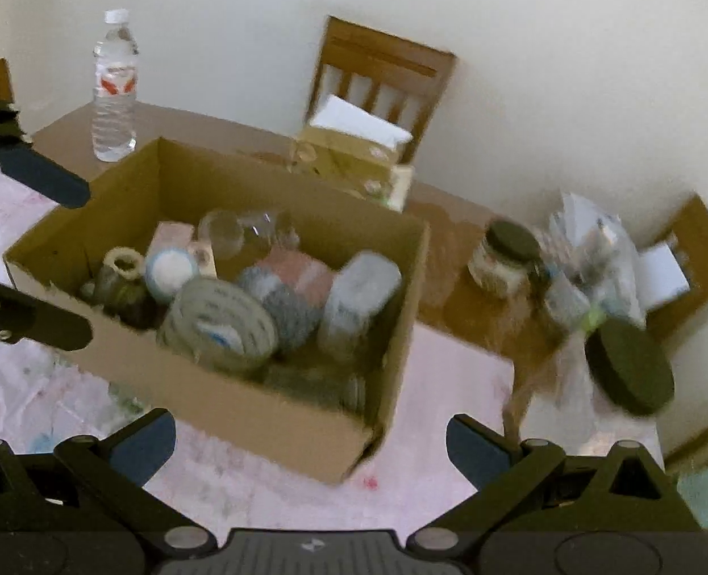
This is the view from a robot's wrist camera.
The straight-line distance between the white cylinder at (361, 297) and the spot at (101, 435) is 0.230 meters.
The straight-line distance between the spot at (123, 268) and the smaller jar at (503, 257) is 0.410 meters.
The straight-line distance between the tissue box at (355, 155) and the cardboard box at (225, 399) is 0.374 meters.
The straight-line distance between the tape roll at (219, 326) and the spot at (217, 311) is 0.016 meters.
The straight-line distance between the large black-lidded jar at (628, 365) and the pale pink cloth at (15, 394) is 0.486 meters.
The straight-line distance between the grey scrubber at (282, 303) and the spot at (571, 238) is 0.912 meters.
